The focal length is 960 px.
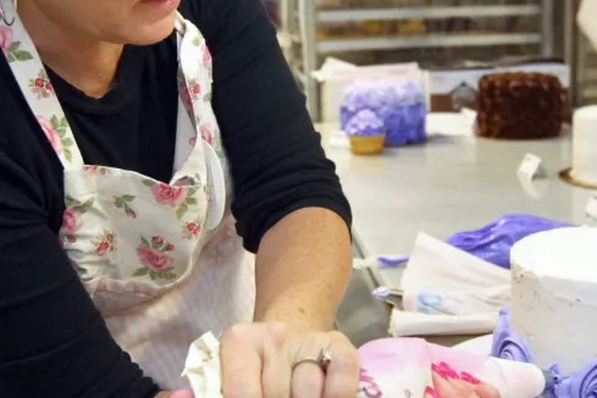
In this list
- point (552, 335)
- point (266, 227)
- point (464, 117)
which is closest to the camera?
point (552, 335)

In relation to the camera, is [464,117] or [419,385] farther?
[464,117]

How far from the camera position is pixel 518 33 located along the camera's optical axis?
281 cm

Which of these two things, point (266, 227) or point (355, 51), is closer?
point (266, 227)

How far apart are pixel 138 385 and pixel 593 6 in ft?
6.12

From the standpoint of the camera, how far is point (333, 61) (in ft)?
8.53

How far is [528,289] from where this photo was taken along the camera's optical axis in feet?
2.80

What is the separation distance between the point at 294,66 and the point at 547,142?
3.84 ft

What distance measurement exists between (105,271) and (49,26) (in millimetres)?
244

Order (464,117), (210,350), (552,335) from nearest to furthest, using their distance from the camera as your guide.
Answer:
(210,350), (552,335), (464,117)

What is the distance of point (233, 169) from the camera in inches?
42.3

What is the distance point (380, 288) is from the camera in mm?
1237

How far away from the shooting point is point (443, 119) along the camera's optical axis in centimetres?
249

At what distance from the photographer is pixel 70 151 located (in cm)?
90

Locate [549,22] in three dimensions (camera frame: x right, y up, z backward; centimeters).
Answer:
(74, 52, -277)

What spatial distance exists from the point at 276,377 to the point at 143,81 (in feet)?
1.47

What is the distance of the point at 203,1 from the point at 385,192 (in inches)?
32.0

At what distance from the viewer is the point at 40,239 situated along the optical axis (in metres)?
0.81

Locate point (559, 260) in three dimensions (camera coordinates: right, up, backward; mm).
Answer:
(235, -56, -861)

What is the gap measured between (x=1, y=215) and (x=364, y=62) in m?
2.12

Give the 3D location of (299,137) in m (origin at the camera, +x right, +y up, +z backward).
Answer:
(0.00, 0.07, -1.07)

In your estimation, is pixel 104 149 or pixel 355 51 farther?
pixel 355 51

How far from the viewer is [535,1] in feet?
9.19
